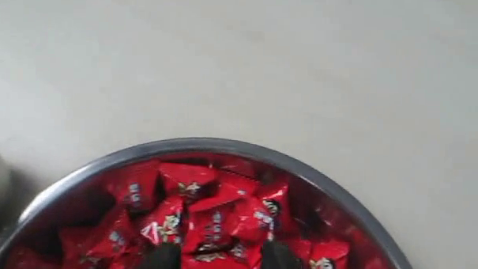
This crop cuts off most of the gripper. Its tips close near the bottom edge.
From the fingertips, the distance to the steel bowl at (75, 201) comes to 10.8 cm.
